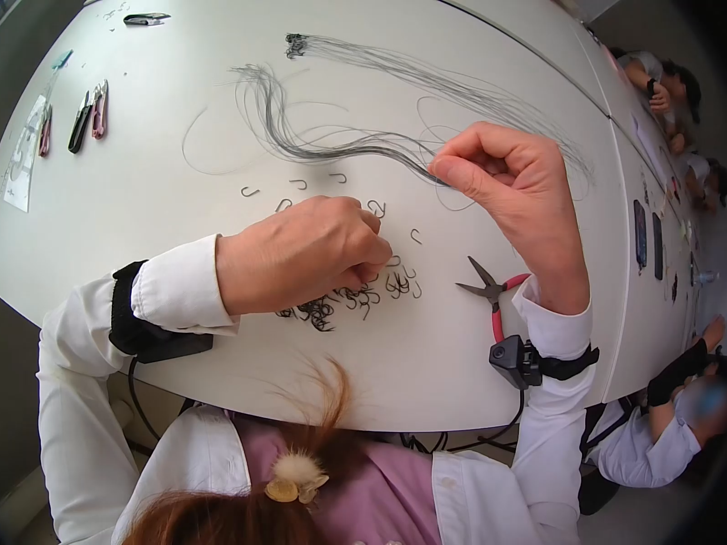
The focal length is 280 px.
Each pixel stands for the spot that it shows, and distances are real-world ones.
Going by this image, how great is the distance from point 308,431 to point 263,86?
317mm

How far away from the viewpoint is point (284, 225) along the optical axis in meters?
0.151

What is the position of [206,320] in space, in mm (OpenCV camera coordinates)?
(-85, 27, 134)

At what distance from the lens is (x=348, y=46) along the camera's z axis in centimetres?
23.7

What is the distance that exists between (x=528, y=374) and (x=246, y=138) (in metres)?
0.328

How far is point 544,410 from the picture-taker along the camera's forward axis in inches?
8.99

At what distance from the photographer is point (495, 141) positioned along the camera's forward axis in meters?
0.130

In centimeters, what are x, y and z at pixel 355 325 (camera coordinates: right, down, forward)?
(-0.7, 4.5, 23.3)

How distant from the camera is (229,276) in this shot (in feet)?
0.433

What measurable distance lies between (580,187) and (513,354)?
0.293 m

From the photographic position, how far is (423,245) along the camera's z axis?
0.248m

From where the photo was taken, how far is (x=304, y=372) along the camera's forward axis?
0.223m

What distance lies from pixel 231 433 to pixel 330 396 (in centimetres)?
9.2

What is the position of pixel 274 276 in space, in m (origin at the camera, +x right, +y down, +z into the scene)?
(-0.046, 0.002, 0.139)

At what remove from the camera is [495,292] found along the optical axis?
0.845ft

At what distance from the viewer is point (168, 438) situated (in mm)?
152

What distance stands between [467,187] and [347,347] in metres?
0.158
